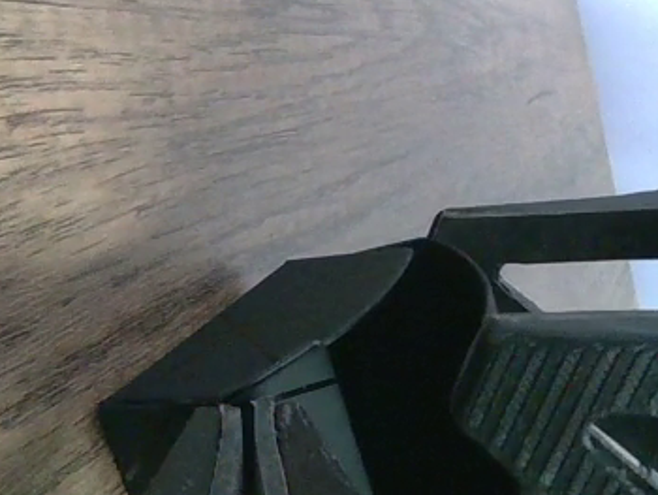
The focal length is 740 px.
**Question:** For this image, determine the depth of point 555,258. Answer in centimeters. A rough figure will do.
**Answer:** 14 cm

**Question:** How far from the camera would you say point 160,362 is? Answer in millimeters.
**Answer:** 119 mm

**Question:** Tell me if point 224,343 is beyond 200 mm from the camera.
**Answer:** No

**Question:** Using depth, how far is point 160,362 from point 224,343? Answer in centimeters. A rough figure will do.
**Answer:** 1 cm

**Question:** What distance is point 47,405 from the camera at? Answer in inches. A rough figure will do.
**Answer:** 4 in

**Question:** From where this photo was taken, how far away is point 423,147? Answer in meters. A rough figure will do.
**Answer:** 0.25 m

